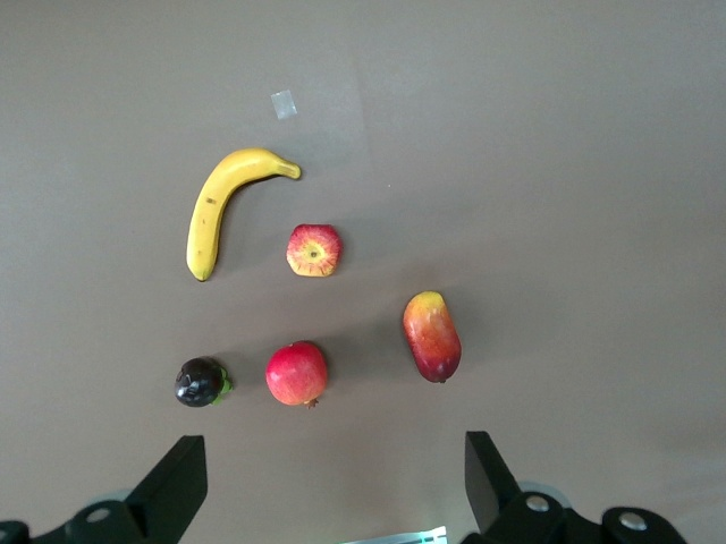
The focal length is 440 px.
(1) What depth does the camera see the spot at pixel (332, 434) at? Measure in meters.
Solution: 0.634
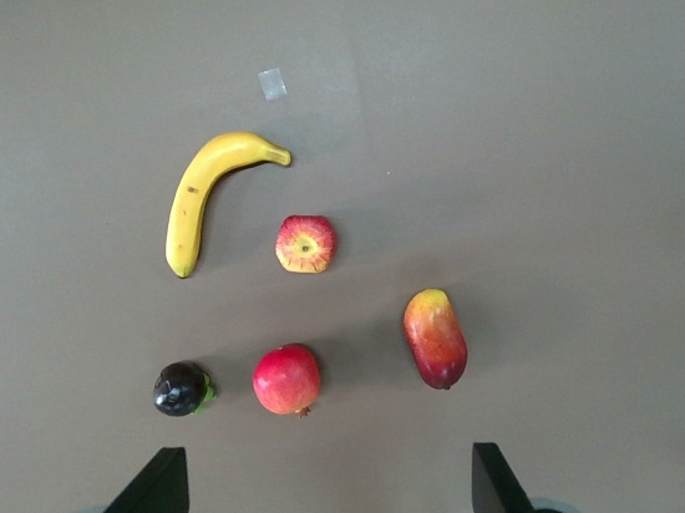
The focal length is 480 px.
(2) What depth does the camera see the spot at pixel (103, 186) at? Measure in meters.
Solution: 0.570
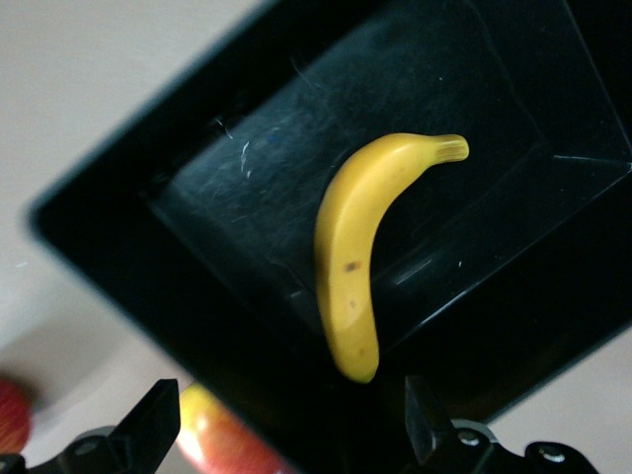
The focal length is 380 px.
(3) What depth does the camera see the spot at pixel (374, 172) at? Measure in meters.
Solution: 0.235
